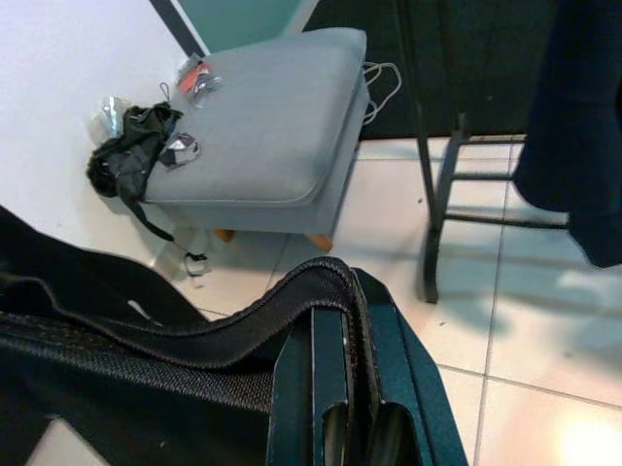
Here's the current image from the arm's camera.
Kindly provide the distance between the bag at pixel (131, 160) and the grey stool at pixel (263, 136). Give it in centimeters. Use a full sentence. A straight line from the bag at pixel (131, 160) to the grey stool at pixel (263, 136) would be 31.5 cm long.
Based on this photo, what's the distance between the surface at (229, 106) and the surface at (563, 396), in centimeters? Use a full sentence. A string stretched from the surface at (229, 106) to the surface at (563, 396) would measure 90.3 cm.
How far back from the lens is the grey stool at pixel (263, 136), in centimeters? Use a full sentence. In this image, the depth of the grey stool at pixel (263, 136) is roughly 83.4 cm.
